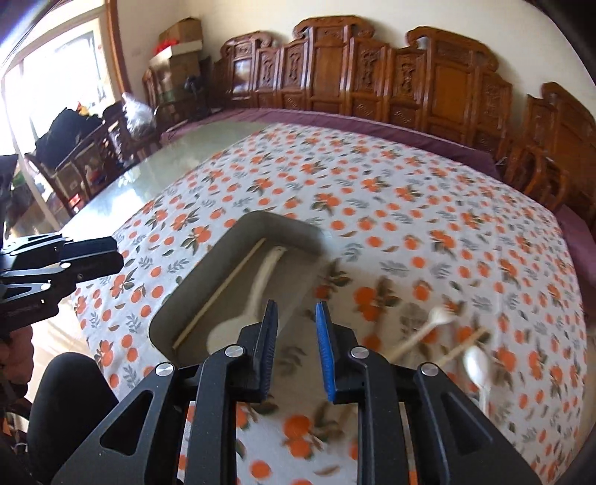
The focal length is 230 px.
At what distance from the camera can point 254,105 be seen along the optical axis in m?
1.418

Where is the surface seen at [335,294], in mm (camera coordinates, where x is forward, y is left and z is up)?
(265, -45, -50)

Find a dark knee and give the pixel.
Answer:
(67, 396)

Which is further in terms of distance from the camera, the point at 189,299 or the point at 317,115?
the point at 317,115

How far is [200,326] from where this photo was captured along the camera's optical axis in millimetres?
244

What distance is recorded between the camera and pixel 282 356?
0.219 m

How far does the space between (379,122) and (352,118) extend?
148mm

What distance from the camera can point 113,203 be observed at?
48.9cm

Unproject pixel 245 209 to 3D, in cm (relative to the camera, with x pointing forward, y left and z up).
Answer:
(38.9, 9.0, 7.3)

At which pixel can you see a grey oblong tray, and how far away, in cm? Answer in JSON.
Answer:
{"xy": [238, 231], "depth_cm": 28.9}

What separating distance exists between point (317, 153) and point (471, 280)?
0.436 m

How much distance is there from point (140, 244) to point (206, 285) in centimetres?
21.0

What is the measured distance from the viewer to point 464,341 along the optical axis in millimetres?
200

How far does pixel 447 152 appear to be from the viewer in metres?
0.782

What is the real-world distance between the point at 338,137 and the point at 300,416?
2.130 ft

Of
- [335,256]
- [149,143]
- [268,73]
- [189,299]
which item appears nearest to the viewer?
[189,299]

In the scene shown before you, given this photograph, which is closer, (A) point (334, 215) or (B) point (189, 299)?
(B) point (189, 299)

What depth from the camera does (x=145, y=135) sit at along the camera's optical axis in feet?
4.353

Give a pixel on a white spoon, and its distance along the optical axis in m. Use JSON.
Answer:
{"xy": [257, 287], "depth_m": 0.252}

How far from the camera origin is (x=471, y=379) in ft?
0.555
